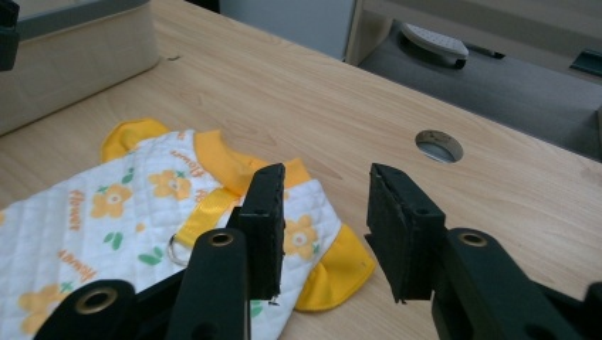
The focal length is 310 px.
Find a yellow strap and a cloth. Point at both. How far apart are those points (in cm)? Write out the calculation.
Yellow strap: at (212, 207), depth ≈ 22.2 cm
Cloth: at (88, 230), depth ≈ 20.8 cm
Gap across the image ≈ 8.1 cm
Depth gap = 22.2 - 20.8 = 1.4 cm
Distance = √(gap across the image² + depth gap²) = √(8.1² + 1.4²) = 8.2 cm
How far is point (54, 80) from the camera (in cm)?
28.2
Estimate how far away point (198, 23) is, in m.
0.460
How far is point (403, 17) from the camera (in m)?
1.173
